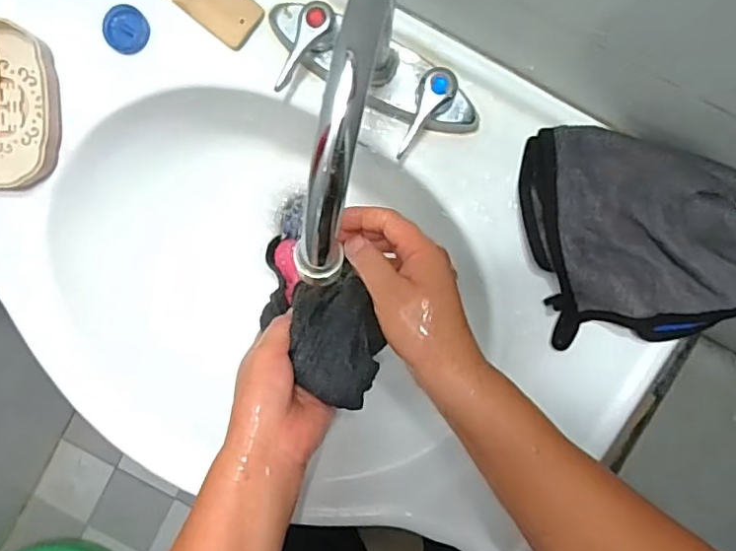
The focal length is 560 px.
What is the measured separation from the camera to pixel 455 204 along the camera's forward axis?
0.456 m

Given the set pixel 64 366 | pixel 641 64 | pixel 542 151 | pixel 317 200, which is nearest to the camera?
pixel 317 200

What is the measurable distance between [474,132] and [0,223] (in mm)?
405

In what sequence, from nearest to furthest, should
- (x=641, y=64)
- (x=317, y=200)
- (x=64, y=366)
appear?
1. (x=317, y=200)
2. (x=64, y=366)
3. (x=641, y=64)

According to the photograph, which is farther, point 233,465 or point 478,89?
point 478,89

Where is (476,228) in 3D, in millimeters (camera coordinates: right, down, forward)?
(86, -39, 459)

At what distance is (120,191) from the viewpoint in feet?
1.620

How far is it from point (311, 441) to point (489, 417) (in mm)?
121

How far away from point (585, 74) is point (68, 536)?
139.1 centimetres

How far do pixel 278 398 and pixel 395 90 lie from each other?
244 mm

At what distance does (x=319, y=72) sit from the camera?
1.432ft

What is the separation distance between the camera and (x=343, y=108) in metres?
0.220

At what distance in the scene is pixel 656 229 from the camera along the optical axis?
0.418 m

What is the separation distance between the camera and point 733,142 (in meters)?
0.511

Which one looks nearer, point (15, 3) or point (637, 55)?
point (15, 3)

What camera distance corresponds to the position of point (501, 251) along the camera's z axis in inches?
18.14

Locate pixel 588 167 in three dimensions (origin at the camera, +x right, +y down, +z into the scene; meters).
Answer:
(0.161, -0.081, 0.421)

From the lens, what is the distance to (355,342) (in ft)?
1.340

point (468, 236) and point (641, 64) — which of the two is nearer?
point (468, 236)

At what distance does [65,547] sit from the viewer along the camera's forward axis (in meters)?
1.275

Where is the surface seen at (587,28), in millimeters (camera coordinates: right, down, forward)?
(225, -256, 580)

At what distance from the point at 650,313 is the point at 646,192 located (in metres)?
0.089

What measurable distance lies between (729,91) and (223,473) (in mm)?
523
